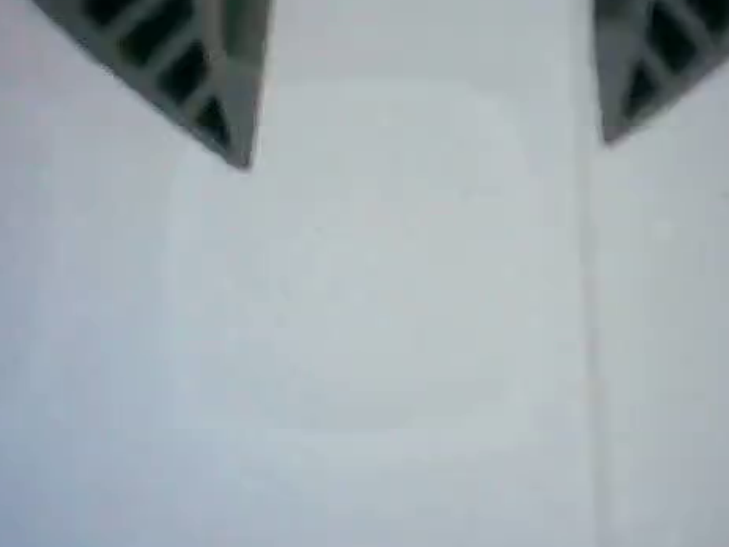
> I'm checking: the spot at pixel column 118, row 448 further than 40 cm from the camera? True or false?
False.
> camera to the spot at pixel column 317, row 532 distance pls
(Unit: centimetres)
24.8 cm.
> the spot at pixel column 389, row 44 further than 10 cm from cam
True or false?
True.
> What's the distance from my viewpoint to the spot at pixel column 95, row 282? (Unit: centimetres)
23.5 cm.
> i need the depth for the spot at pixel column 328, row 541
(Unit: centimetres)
24.9 cm.
